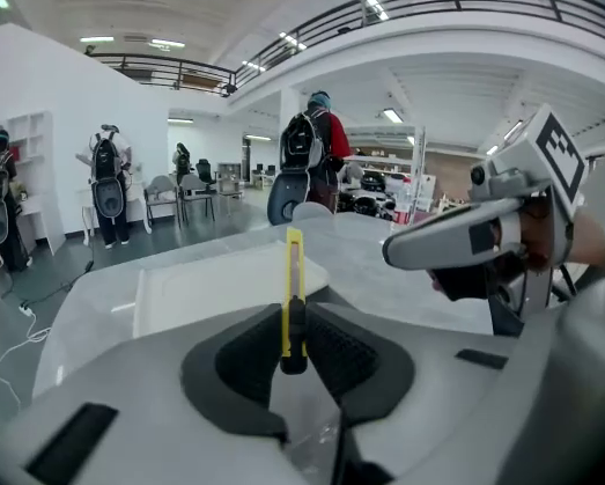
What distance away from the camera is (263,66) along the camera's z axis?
284.0 centimetres

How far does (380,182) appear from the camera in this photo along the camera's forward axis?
201.9 cm

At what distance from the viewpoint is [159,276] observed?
0.206 meters

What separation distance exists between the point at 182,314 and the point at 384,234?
2.277ft

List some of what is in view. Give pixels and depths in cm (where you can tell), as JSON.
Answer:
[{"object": "utility knife", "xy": [293, 278]}, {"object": "box", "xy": [205, 286], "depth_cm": 21.3}]

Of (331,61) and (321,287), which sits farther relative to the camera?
(331,61)

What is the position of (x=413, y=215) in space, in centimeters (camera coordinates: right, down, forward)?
(155.9, -33.9, 222.2)

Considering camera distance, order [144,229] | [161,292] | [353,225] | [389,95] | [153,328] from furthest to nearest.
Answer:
[389,95]
[144,229]
[353,225]
[161,292]
[153,328]

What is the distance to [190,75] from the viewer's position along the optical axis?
8.633 ft

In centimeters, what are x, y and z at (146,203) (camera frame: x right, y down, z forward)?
(-226.6, -51.5, 194.7)

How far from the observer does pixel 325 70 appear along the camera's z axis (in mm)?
1760

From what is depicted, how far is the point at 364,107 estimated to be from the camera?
3300mm

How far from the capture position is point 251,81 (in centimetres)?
266.5

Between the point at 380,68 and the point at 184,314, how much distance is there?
290.1cm

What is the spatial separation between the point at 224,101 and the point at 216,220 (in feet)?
11.398

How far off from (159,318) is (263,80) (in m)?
3.954

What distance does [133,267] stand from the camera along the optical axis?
0.325m

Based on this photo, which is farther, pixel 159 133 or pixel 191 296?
pixel 159 133
